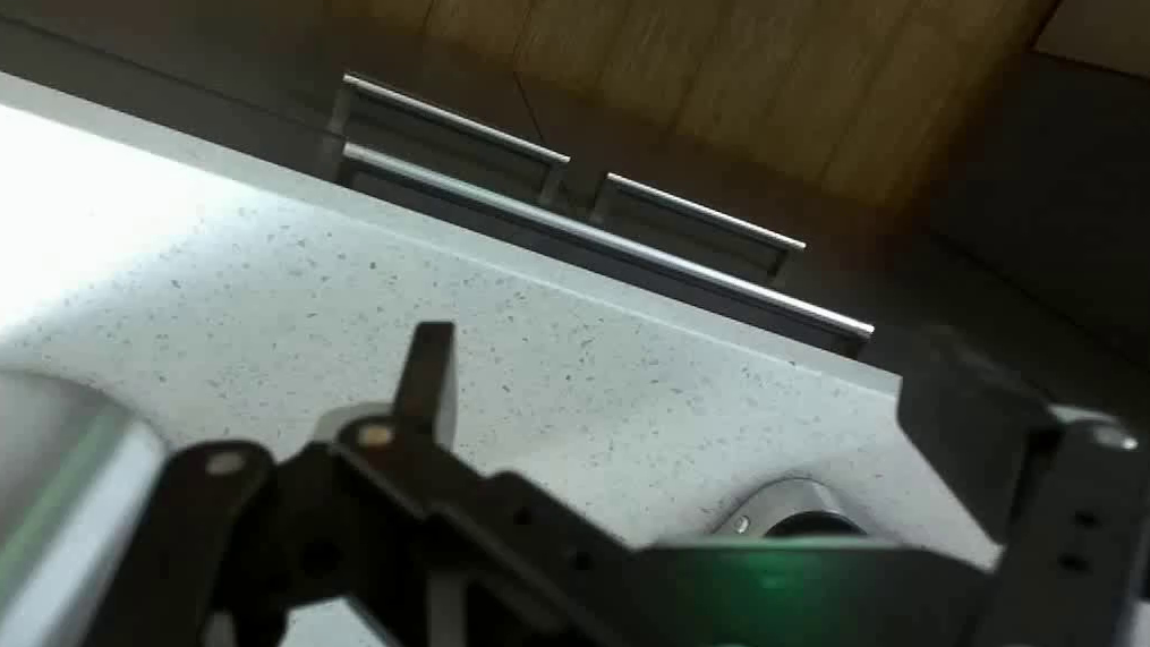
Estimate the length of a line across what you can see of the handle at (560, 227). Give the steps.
True size ≈ 32.6 cm
Endpoints: (342, 150), (870, 338)
Size in pixels = √((870 - 342)² + (338 - 150)²) = 560 px
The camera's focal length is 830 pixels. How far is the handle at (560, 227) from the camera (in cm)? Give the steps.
Depth = focal length · true size / size in pixels = 830 · 32.6 / 560 = 48.3 cm
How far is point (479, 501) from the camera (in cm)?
9.4
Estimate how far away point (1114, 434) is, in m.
0.116
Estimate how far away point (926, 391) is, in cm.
15.0
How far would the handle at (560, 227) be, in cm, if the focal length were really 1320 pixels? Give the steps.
Depth = focal length · true size / size in pixels = 1320 · 32.6 / 560 = 76.8 cm
